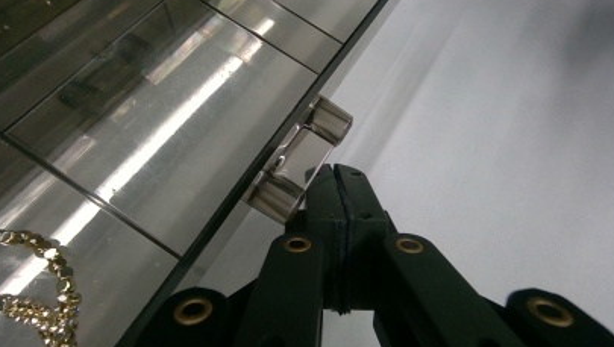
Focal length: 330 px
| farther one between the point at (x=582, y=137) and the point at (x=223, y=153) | the point at (x=582, y=137) |
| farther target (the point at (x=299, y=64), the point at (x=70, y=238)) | the point at (x=299, y=64) |
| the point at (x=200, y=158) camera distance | 0.130m |
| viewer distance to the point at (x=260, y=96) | 0.144m |
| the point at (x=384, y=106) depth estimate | 0.150m |
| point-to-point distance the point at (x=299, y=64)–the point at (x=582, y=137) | 0.139m |
